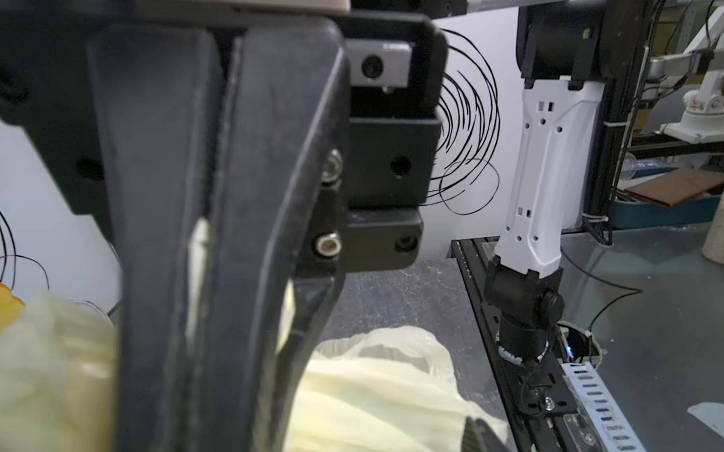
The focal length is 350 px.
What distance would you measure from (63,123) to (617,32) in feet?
1.232

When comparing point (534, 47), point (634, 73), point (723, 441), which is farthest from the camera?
point (634, 73)

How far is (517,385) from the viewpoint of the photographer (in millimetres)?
435

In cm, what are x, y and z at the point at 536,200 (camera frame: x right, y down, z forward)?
(18.7, -2.5, 36.2)

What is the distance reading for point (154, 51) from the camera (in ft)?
0.207

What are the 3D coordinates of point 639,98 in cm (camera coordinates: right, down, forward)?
(48.8, -21.0, 59.1)

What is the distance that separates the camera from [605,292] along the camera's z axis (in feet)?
1.842

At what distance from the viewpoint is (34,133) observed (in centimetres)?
8.0

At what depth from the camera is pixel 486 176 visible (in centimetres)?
70.4

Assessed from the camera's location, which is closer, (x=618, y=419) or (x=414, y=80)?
(x=414, y=80)

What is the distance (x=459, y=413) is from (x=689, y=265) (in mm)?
734

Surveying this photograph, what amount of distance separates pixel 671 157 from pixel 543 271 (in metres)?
1.017

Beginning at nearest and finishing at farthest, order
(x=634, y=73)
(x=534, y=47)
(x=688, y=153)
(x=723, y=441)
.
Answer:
(x=534, y=47) → (x=723, y=441) → (x=634, y=73) → (x=688, y=153)

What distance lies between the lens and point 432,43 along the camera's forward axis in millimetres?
92

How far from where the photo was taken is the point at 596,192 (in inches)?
26.70

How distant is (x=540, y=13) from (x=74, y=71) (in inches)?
13.85

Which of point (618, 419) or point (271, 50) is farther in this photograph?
point (618, 419)

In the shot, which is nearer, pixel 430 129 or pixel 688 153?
pixel 430 129

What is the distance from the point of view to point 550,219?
365 millimetres

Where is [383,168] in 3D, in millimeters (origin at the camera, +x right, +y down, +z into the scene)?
(6, -15, 101)

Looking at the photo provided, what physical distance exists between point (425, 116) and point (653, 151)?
4.214ft

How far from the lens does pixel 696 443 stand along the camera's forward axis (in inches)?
13.73

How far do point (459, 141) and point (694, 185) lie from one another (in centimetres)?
49.6
